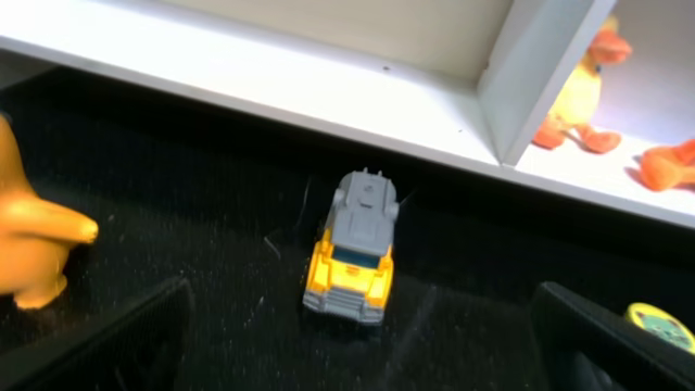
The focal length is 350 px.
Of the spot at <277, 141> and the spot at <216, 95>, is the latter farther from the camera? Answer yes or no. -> No.
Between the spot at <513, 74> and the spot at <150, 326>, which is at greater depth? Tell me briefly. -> The spot at <513, 74> is further.
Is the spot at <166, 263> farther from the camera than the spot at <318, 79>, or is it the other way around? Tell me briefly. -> The spot at <318, 79>, by depth.
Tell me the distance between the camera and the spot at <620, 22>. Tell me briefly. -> I'd estimate 33.7 cm.
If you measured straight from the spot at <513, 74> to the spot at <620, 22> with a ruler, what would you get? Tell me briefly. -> Roughly 12.8 cm.
